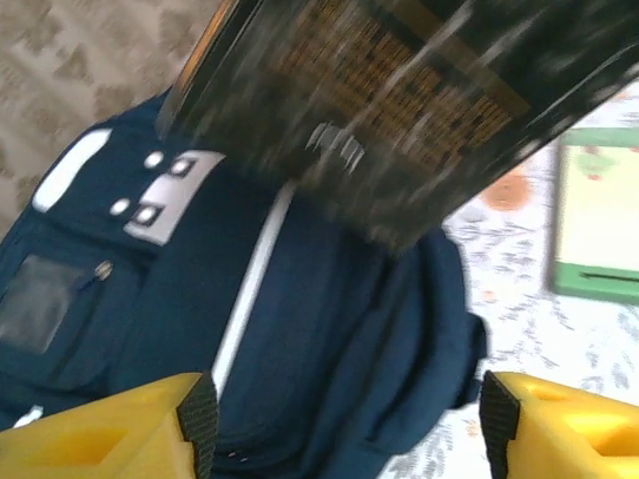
distance from camera to the point at 588,17: 16.4 cm
further back: the book at 417,72 or the point at 564,178: The point at 564,178
the point at 509,145 distance from viewpoint: 21.0 cm
depth order the point at 11,191 vs the point at 390,474 - farther: The point at 11,191
the point at 532,308 depth (from camera): 33.2 cm
the point at 230,425 depth from viewpoint: 30.8 cm
